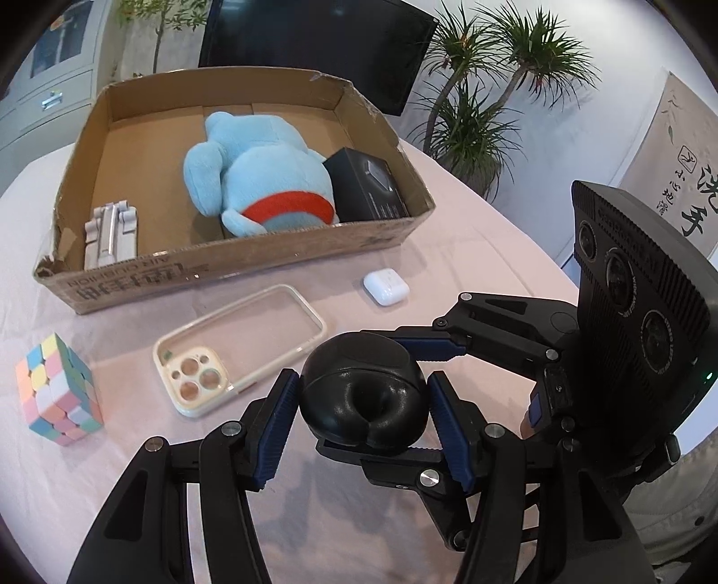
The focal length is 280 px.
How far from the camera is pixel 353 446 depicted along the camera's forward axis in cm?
9.4

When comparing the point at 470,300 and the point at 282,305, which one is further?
the point at 282,305

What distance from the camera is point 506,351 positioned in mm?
124

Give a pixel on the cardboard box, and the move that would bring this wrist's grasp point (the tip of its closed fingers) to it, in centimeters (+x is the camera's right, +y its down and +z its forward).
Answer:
[233,265], offset (-11.4, -6.9, 10.0)

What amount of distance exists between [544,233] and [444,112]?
3.431ft

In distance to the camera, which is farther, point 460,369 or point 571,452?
point 460,369

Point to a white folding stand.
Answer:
[109, 234]

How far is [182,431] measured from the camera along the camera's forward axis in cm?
15.7

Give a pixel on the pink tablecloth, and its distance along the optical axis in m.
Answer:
[448, 251], 0.423 m

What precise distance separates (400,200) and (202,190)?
9.61 inches

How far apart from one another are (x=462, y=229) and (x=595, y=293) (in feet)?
1.48

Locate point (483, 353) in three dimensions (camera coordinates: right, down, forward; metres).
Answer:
(0.065, 0.026, 0.134)

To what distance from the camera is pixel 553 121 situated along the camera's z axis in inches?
46.01

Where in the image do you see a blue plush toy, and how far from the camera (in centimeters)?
(260, 179), 21.6 centimeters

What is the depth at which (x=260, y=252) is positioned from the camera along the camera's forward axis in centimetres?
23.3

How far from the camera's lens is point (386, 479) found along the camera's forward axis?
89 mm

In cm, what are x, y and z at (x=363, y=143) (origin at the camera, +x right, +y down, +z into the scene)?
(0.7, -27.1, 41.5)

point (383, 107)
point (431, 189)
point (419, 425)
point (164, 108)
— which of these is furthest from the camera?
point (383, 107)

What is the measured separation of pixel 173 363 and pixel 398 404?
0.585 ft

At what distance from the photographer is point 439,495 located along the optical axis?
7.9 cm

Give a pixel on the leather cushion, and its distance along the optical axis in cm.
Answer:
(363, 395), 9.8 cm

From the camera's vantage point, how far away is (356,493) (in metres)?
0.17

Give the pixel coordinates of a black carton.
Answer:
(368, 188)
